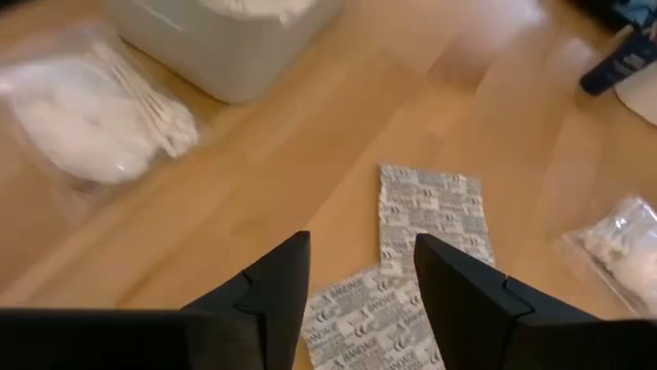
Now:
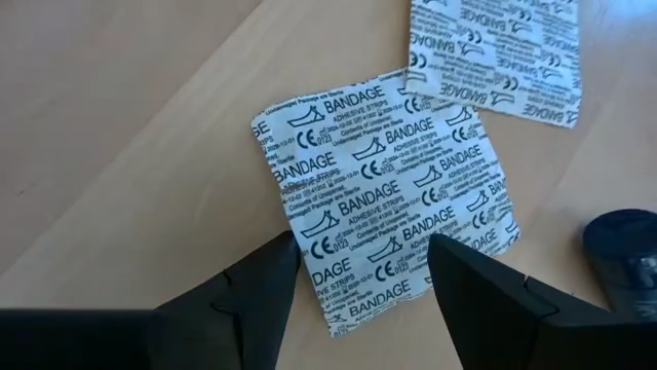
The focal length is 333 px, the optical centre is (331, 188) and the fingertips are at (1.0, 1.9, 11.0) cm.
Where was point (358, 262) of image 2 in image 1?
out of view
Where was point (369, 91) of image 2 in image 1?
[355, 282]
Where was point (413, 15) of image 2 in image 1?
[381, 232]
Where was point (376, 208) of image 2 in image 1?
[365, 355]
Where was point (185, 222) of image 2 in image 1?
out of view
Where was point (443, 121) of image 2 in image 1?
[403, 293]
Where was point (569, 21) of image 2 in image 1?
[479, 216]
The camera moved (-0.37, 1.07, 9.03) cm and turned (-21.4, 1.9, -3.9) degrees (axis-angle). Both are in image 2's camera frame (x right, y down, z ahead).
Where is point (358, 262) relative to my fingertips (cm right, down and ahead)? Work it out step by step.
In image 1: out of view, so can't triangulate
Estimated depth ≈ 10.6 cm
Right of the camera = (x - centre x) × depth / focal length = (358 - 331) × 10.6 / 333 = 0.9 cm
Down from the camera = (y - centre y) × depth / focal length = (262 - 188) × 10.6 / 333 = 2.4 cm
Offset = (right, down, depth) - fingertips = (0.9, 2.4, 10.6) - (1.0, 1.9, 11.0) = (-0.1, 0.5, -0.4) cm
Between the fingers? yes
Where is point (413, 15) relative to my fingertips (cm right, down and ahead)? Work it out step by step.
In image 1: (381, 232)
Lens distortion: small
Corrected for the turn = (381, 232) rotated by (21.4, -1.9, 3.9) degrees = (372, 109)
Disparity in y = 109 - 15 = 94 px
Pixels from centre = 109 - 188 = -79 px
Depth = (focal length × move down - pixels from centre × move ahead) / disparity = (333 × 1.07 - (-79) × 9.03) / 94 = (356.31 - (-713.37)) / 94 = 1069.68 / 94 = 11.4 cm
Right of the camera = (x - centre x) × depth / focal length = (413 - 331) × 11.4 / 333 = 2.8 cm
Down from the camera = (y - centre y) × depth / focal length = (15 - 188) × 11.4 / 333 = -5.9 cm
Offset = (right, down, depth) - fingertips = (2.8, -5.9, 11.4) - (1.0, 1.9, 11.0) = (1.8, -7.8, 0.4) cm
Between the fingers? no
